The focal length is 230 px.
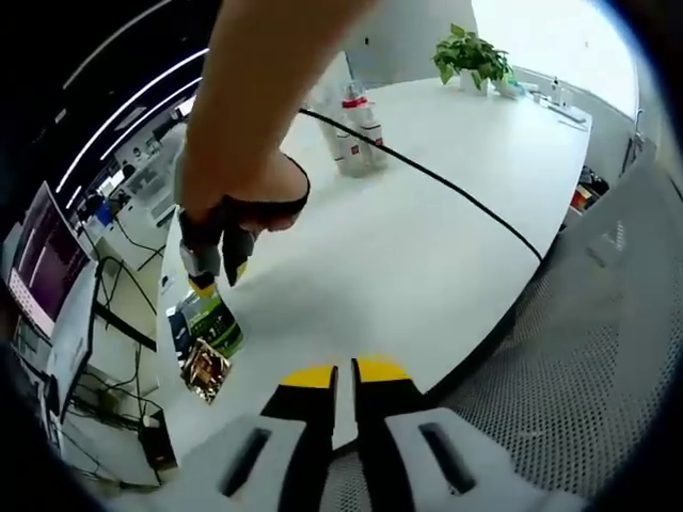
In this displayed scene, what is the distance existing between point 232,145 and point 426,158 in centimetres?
36.2

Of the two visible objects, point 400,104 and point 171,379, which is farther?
point 400,104

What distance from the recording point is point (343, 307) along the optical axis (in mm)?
223

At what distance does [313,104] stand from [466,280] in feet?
1.07

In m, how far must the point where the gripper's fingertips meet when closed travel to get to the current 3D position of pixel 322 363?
0.08

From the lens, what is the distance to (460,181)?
1.006 ft

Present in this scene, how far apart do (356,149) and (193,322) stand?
0.36 meters

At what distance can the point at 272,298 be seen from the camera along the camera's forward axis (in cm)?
25.3

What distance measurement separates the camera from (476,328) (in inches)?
6.79

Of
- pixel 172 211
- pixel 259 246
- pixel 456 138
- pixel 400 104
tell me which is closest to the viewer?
pixel 259 246

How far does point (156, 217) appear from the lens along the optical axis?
1.35 metres

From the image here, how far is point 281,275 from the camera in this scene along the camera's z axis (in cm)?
27.3

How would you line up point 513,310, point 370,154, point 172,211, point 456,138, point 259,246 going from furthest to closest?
point 172,211 > point 456,138 > point 370,154 > point 259,246 > point 513,310

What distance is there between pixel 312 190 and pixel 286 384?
351 mm

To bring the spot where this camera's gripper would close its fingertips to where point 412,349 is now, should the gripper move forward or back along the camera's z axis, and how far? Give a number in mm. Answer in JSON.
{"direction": "forward", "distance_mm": 55}

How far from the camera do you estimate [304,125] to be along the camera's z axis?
2.424 ft

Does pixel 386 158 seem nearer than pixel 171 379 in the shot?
No

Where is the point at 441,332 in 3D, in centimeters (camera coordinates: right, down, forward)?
(8.6, 6.8, 18.1)

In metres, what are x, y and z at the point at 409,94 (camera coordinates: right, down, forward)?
(0.288, -0.731, 0.795)

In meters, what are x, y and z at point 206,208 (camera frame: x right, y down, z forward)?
(-0.104, -0.036, 0.143)

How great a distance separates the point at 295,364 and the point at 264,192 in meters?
0.16

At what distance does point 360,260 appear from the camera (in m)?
0.26

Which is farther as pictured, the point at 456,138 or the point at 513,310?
the point at 456,138

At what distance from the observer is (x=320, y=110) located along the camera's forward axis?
300 mm

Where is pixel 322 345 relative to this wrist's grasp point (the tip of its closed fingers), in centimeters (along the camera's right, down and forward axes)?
(-1.9, 3.4, 7.8)

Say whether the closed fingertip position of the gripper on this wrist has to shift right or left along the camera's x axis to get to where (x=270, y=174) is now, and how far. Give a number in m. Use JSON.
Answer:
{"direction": "left", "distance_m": 0.044}

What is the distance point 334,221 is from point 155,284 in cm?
223.5
